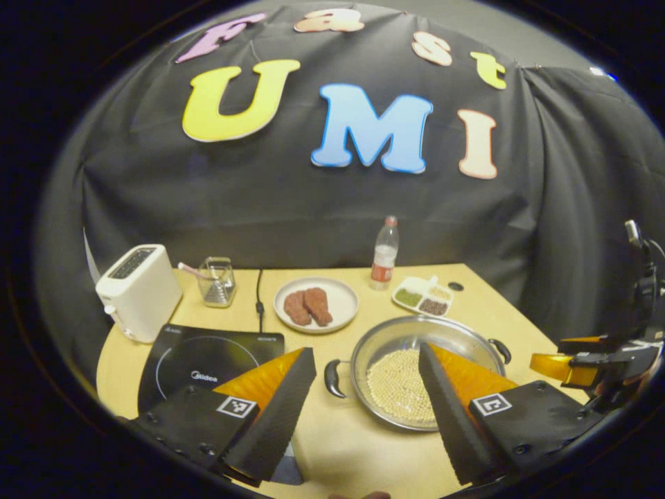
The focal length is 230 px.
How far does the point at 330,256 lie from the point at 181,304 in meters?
0.467

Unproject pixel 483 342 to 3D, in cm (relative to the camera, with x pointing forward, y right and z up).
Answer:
(29.9, 26.7, -19.3)

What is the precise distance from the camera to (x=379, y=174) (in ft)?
1.822

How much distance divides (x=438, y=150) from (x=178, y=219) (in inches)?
31.91

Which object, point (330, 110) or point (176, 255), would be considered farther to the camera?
point (176, 255)

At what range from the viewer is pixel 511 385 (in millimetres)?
58

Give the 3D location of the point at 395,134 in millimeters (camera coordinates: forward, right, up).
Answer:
(520, 164, 367)

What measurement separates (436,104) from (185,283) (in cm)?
96.0

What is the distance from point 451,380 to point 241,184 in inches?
23.93

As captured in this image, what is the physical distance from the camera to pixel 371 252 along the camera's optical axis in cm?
67.2

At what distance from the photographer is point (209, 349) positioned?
1.017ft

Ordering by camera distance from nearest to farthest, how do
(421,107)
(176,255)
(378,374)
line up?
(378,374), (421,107), (176,255)

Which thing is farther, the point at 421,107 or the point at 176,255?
the point at 176,255

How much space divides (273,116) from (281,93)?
0.082m

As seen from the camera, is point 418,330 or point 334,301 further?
point 334,301

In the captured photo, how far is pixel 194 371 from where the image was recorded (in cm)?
25.3

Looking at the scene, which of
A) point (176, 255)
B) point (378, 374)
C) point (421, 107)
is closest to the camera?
point (378, 374)

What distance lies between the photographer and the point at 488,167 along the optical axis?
57.4cm

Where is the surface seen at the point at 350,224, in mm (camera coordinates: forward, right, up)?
(623, 51, 79)

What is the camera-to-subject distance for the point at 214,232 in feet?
1.926

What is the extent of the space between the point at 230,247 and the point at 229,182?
0.215 m

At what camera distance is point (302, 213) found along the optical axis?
59.5cm

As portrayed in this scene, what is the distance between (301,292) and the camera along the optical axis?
523 mm
